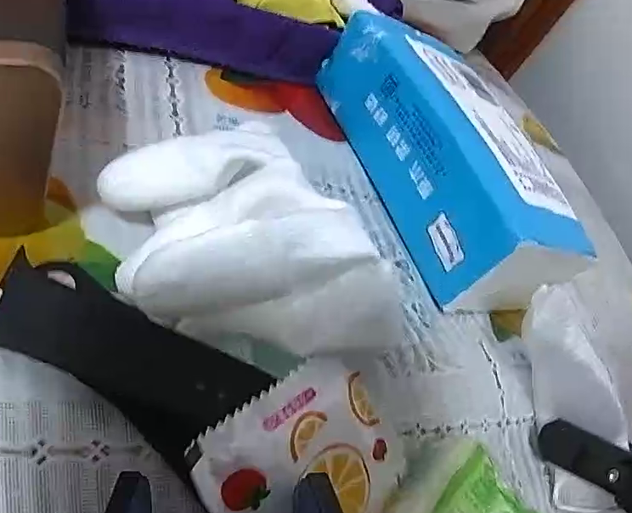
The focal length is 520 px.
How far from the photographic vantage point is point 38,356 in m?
0.12

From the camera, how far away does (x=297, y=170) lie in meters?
0.16

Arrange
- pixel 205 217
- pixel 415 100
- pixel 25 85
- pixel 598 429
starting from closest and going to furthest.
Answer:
1. pixel 25 85
2. pixel 205 217
3. pixel 598 429
4. pixel 415 100

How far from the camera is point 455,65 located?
0.28 metres

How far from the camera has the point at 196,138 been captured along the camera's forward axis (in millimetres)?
157

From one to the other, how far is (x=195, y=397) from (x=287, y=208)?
0.05m

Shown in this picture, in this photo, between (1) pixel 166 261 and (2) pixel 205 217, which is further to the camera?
(2) pixel 205 217

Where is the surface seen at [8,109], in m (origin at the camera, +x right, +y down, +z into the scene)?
(-0.072, -0.039, 0.109)

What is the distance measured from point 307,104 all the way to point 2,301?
0.20 metres

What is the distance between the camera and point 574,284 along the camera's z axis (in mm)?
338

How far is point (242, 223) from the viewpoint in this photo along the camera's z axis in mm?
125

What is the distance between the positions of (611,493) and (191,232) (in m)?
0.19

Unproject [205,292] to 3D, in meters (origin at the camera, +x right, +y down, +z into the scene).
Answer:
(-0.025, 0.008, 0.119)

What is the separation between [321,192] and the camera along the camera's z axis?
236mm

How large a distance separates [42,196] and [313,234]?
3.08 inches

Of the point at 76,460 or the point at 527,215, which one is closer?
the point at 76,460

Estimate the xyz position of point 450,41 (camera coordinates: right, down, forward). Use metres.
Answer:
(0.162, -0.253, 0.560)

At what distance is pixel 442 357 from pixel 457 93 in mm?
127

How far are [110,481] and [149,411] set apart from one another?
20mm

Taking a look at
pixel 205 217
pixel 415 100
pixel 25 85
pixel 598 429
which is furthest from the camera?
pixel 415 100

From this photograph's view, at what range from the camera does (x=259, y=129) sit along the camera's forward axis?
0.791ft

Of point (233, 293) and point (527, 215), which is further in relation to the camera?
point (527, 215)

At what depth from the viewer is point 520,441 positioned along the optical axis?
205mm
